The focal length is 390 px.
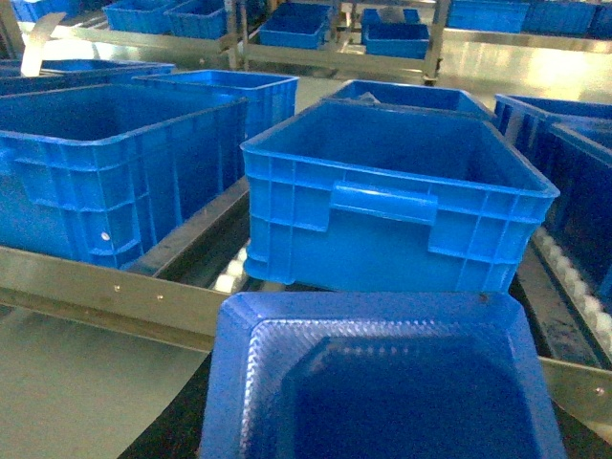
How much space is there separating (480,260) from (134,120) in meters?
0.756

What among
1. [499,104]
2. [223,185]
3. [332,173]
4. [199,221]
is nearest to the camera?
[332,173]

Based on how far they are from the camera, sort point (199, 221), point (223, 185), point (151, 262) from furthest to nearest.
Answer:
1. point (223, 185)
2. point (199, 221)
3. point (151, 262)

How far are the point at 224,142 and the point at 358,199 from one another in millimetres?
382

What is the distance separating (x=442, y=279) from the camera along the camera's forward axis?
42.1cm

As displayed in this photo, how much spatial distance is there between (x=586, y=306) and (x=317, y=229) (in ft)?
1.080

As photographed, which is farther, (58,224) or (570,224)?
(570,224)

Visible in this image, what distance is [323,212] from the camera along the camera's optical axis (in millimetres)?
414

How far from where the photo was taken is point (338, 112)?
764mm

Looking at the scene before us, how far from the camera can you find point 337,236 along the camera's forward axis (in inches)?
16.75

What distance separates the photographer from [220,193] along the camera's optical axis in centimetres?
68.7

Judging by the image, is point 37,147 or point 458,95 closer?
point 37,147

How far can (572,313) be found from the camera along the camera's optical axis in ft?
1.496

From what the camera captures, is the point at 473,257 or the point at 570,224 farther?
the point at 570,224

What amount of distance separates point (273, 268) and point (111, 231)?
0.193 m

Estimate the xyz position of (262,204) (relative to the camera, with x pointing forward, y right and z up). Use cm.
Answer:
(43.1, -5.8, 4.0)

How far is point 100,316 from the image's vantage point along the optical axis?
0.503m

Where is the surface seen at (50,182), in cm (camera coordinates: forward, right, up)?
(42.5, -29.2, 6.4)

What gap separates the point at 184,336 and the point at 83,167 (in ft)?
0.737

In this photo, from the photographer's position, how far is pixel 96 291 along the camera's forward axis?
0.473 metres

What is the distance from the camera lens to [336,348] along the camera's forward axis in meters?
0.095

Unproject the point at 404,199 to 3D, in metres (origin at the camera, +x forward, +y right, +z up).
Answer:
(0.372, 0.086, 0.039)

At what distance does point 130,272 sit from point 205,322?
0.109 meters
